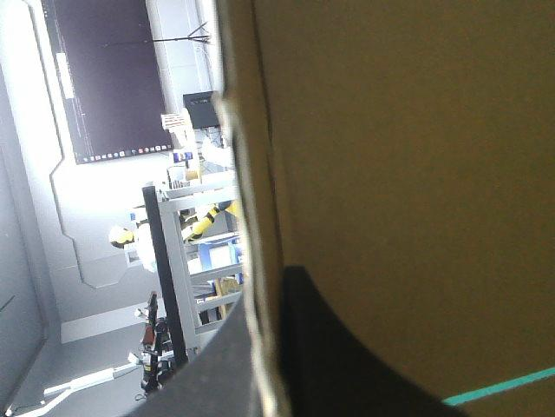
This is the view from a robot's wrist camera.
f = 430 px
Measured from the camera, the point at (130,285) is 21.8 feet away.
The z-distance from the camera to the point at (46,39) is 19.3 feet.
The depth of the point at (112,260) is 21.3 feet.
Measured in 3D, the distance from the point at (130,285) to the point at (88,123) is 8.2 feet.
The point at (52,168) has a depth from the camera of 20.1 feet.
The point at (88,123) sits 20.0 feet from the camera.
